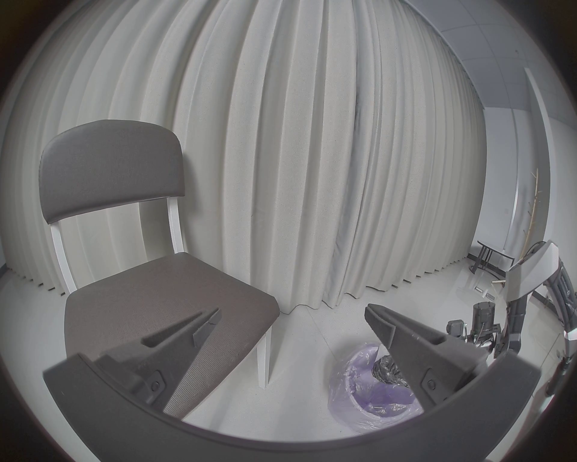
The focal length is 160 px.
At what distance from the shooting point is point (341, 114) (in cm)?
53.8

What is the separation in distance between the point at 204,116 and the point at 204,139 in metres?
0.08

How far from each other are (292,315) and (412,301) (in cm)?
90.0

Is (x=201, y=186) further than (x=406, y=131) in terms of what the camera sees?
No

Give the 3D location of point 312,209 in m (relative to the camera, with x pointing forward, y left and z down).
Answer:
(0.673, -0.103, -0.099)

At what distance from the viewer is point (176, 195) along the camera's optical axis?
0.39 m

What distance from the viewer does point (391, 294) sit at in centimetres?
98.4

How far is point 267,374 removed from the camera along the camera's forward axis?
1.241ft

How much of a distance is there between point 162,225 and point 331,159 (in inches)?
28.27

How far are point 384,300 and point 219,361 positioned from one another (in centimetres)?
111.8

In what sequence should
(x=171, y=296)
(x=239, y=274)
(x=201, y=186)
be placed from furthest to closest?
(x=239, y=274), (x=201, y=186), (x=171, y=296)

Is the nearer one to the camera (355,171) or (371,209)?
(355,171)

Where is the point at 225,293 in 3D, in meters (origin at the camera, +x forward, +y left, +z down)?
(0.282, 0.126, 0.123)

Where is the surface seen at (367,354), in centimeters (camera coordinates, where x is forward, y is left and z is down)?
(35.1, -23.0, 36.0)

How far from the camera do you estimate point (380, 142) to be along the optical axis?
2.177 ft

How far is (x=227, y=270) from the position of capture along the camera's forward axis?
27.26 inches

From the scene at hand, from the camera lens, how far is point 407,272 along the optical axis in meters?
1.12

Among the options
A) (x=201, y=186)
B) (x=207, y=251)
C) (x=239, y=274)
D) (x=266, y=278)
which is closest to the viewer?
(x=201, y=186)

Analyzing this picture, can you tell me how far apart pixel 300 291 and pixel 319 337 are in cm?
25.4

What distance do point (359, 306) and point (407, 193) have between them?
30.31 inches

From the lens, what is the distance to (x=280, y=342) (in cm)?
61.2

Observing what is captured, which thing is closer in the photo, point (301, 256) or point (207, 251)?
point (207, 251)

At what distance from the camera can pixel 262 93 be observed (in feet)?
1.38
